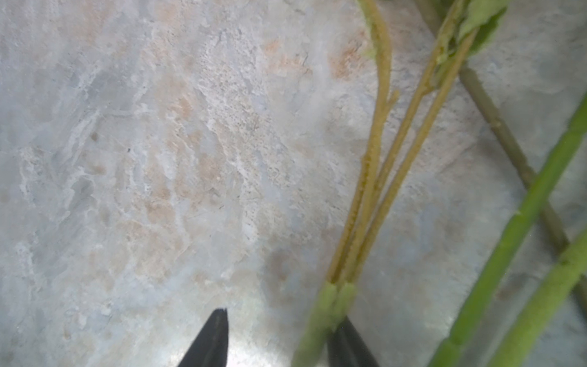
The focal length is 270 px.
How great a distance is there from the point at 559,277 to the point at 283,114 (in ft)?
0.371

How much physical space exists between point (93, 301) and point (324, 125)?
0.144 metres

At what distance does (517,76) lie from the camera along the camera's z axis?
0.105 metres

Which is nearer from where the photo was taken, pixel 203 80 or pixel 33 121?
pixel 203 80

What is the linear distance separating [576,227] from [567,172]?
0.059 ft

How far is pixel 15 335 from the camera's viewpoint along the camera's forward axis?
152 millimetres

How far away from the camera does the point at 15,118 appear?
15.9 centimetres

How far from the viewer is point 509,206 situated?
104 millimetres

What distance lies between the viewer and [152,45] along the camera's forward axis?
0.460 ft

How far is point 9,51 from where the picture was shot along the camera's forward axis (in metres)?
0.163

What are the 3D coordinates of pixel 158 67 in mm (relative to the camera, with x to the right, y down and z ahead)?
(-72, -57, 139)

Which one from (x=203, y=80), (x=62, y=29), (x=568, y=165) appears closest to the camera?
(x=568, y=165)

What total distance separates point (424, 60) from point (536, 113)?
0.043 meters

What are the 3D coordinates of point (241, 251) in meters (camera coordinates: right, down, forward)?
(-0.024, 0.028, 0.125)

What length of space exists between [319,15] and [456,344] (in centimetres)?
13.5

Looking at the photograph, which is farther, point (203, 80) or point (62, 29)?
point (62, 29)

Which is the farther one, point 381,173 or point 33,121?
point 33,121

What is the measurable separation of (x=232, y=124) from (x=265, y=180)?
0.030 m

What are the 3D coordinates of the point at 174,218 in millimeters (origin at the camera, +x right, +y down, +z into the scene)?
(-59, 16, 133)

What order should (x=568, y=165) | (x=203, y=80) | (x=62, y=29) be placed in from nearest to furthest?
(x=568, y=165), (x=203, y=80), (x=62, y=29)

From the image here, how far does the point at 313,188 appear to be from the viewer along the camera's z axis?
0.392 ft

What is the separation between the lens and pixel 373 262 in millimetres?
113

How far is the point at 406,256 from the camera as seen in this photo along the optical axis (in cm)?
11.1
